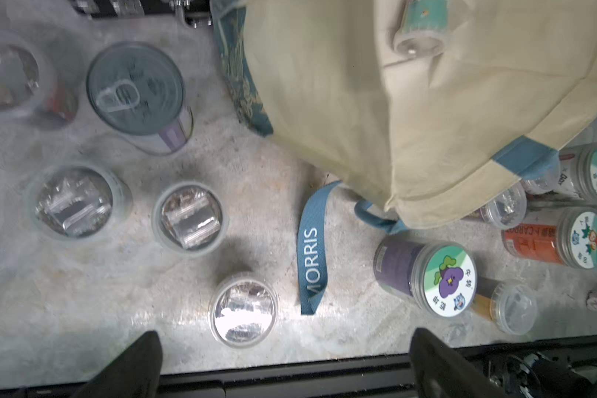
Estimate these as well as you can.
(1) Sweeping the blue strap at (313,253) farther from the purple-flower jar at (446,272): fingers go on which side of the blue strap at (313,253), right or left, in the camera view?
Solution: right
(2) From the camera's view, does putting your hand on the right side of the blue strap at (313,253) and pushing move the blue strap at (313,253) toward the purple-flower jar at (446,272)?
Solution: no
